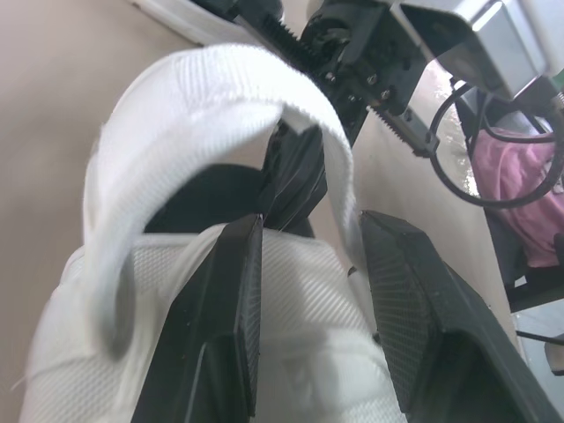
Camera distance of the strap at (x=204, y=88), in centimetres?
6.4 cm
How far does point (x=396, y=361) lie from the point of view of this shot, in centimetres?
7.3 cm
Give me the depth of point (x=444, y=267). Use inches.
2.6 in
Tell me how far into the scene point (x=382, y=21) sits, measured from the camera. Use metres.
0.126 m
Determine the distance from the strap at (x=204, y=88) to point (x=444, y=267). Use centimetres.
5.7 cm
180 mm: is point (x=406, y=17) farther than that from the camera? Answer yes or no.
No
